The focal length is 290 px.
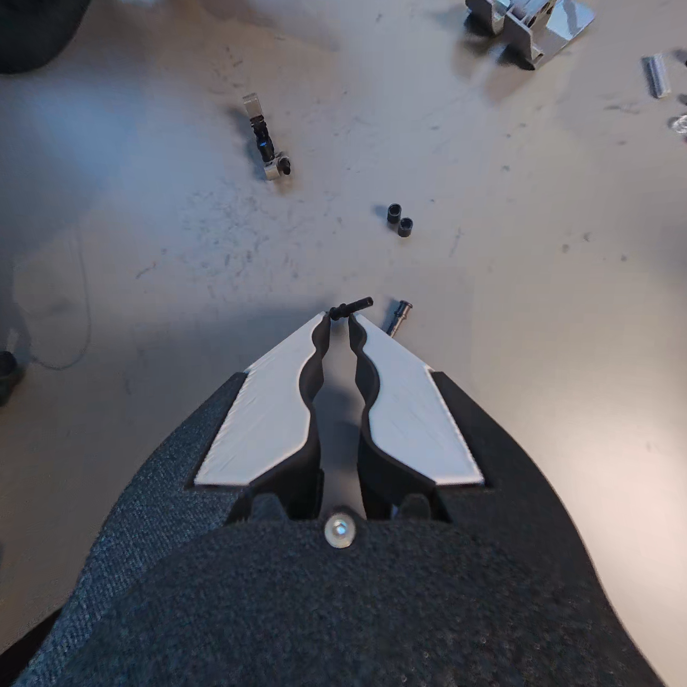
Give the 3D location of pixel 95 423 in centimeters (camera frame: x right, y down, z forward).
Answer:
(-14.5, 4.7, 16.9)

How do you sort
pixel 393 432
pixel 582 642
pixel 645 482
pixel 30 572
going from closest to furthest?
pixel 582 642 → pixel 393 432 → pixel 645 482 → pixel 30 572

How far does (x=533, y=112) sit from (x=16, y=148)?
33.7 cm

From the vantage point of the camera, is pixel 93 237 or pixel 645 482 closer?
pixel 645 482

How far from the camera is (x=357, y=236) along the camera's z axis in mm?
165

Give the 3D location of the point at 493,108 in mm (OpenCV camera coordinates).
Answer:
(86, -134, 165)

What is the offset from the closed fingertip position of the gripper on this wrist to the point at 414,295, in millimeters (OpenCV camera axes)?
(38, -12, 4)

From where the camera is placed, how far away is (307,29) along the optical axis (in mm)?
186

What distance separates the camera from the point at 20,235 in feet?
0.629

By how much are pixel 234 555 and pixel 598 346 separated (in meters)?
0.176

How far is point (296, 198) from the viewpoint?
0.172 m

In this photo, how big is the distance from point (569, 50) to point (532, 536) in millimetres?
248

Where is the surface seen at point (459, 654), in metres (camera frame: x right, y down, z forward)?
(0.016, 0.042, 0.039)

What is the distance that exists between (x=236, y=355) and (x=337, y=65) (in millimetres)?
190

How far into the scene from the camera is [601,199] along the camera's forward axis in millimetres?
151

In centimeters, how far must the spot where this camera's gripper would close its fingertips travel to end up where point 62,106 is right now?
25.2

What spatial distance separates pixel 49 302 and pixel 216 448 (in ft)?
0.652

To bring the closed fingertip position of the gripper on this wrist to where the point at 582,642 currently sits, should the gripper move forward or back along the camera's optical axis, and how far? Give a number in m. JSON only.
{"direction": "back", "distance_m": 0.113}

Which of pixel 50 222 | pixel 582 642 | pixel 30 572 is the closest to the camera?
pixel 582 642

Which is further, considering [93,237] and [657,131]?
[93,237]

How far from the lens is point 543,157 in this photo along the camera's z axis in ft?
0.518

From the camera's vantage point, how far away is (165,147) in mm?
188

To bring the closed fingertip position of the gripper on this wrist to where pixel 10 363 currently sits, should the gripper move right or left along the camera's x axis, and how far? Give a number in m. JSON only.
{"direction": "left", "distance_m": 0.200}

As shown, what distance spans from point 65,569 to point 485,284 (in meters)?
0.278

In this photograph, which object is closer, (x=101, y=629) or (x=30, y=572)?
(x=101, y=629)

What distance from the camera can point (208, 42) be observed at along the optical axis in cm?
19.4

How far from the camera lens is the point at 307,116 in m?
0.178
